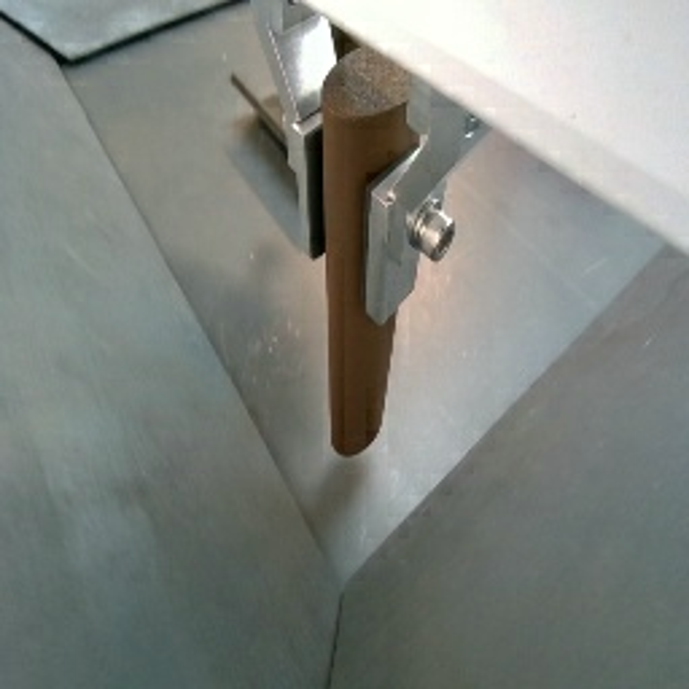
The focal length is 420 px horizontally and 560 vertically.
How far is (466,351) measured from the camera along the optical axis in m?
0.301

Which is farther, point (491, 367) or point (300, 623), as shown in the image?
point (491, 367)

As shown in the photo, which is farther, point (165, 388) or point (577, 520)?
point (165, 388)

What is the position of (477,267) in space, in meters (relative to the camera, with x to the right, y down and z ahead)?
(0.113, -0.046, 0.336)

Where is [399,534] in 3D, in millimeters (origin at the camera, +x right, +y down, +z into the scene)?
(36, 81, 237)

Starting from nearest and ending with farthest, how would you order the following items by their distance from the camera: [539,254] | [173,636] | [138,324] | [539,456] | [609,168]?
[609,168], [173,636], [539,456], [138,324], [539,254]

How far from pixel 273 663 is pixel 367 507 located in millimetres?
94

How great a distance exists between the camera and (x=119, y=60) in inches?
18.34

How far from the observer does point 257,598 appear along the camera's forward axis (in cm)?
18.5

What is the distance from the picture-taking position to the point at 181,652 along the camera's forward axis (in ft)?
0.496

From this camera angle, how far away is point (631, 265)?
0.339 meters

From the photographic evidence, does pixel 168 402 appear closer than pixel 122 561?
No

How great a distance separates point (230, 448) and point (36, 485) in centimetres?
9.5

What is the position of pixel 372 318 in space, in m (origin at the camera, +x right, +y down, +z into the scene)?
(0.014, -0.007, 0.165)

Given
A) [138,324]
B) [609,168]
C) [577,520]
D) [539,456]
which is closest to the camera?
[609,168]

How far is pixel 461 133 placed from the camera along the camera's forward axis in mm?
101

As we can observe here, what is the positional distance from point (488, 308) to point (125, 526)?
0.262 metres

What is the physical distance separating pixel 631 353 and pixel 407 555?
16.5 centimetres

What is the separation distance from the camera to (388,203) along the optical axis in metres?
0.118

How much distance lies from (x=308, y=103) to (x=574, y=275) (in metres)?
0.286

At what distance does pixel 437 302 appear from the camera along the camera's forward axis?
0.320m

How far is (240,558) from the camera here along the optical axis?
0.193 meters

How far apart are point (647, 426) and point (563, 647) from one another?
4.06 inches
